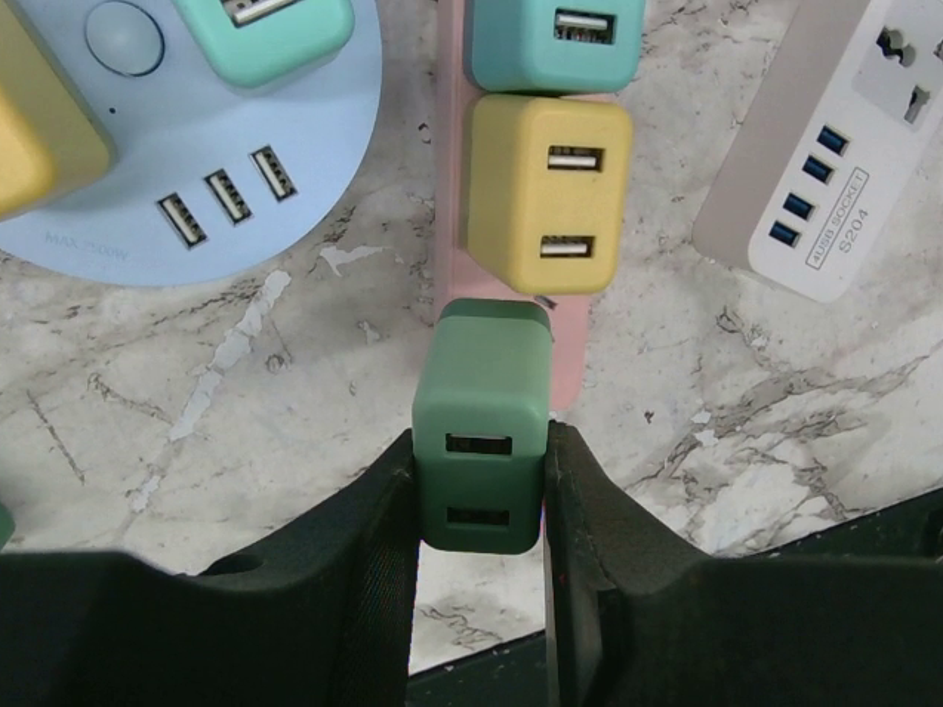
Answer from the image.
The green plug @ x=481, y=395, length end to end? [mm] Approx. 53 mm
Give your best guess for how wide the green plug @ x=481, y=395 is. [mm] Approx. 25 mm
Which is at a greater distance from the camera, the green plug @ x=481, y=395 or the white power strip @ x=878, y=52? The white power strip
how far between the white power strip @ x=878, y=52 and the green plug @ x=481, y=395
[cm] Approx. 17 cm
